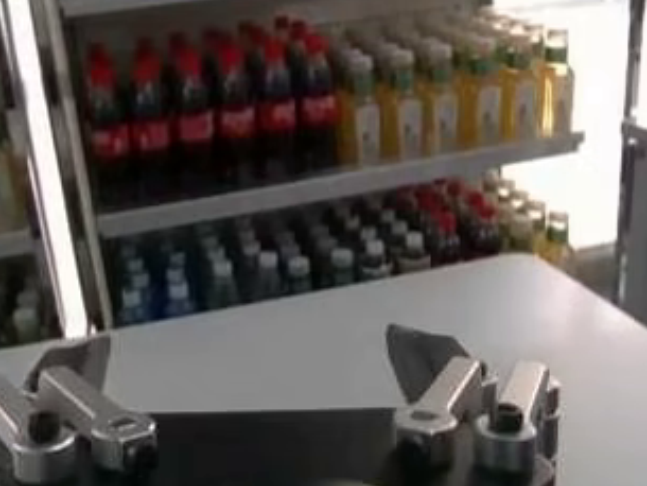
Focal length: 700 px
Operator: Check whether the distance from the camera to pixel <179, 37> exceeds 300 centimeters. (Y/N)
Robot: N
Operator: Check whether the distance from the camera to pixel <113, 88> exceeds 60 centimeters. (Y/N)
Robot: Y
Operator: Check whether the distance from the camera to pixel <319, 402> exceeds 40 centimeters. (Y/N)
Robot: Y
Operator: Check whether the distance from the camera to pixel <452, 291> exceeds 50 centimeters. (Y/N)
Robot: Y
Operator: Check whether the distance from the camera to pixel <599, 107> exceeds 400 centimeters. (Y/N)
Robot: N
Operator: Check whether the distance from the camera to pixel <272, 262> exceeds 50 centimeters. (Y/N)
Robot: Y
